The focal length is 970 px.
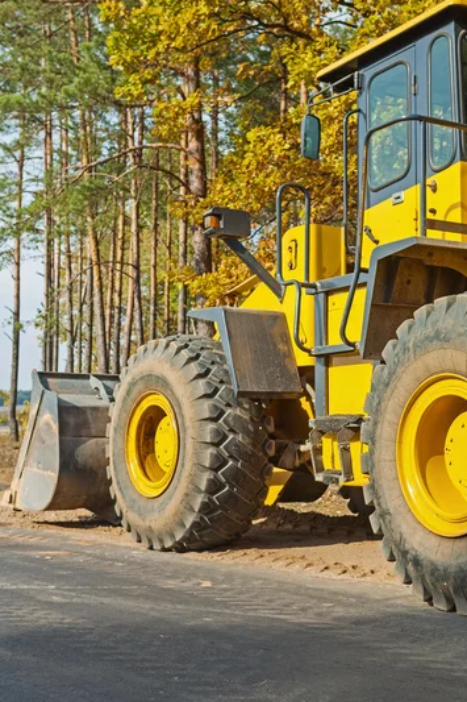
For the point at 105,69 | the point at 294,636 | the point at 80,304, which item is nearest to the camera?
the point at 294,636

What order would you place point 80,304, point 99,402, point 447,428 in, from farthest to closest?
1. point 80,304
2. point 99,402
3. point 447,428

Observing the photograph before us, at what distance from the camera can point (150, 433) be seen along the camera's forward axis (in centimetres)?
800

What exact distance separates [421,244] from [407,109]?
145 centimetres

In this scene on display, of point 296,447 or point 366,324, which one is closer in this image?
point 366,324

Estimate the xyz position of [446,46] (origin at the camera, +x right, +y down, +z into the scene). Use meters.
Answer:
(1.38, -1.96, 6.26)

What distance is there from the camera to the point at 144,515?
7554 mm

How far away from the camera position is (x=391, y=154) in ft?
21.8

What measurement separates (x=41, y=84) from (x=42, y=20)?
1.53m

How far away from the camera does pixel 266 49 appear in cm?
2544

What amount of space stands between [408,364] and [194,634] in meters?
1.89

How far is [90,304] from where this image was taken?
39509 millimetres

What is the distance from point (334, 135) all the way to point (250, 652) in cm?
850

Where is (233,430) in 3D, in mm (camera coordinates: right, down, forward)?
(0, 569, 7019)

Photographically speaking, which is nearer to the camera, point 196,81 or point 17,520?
point 17,520

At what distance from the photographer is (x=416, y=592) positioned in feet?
16.8

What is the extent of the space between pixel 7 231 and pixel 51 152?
35.0 ft

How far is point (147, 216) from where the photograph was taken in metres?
36.8

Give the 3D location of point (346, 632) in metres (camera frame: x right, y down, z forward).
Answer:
(0.52, 1.30, 4.52)

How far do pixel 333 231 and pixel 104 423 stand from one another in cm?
309

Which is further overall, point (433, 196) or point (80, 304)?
point (80, 304)

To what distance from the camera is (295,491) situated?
8.33m

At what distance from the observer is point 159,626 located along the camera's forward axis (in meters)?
4.67
